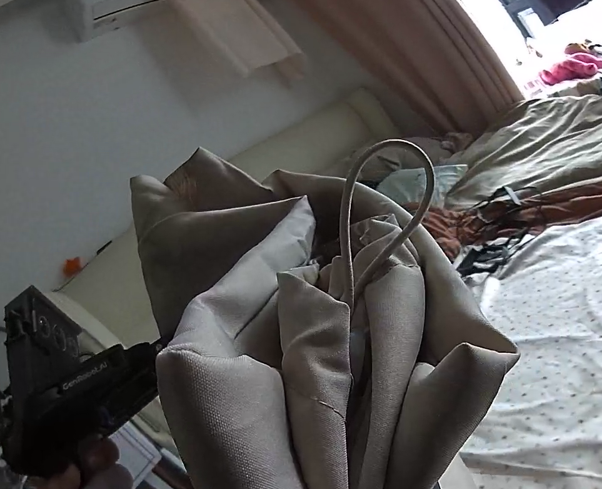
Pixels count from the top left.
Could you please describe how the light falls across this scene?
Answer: The room is rather dim, with bright daylight coming in at the top right.
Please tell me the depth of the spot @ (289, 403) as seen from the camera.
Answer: It's roughly 75 mm from the lens.
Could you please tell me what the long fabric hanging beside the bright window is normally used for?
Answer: It is a curtain, normally used to block light and give privacy.
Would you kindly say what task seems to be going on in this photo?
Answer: Someone seems to be handling a bundle of greyish-beige folded fabric with a loop on it, using a hand-held device.
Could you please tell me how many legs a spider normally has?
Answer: A spider normally has eight legs.
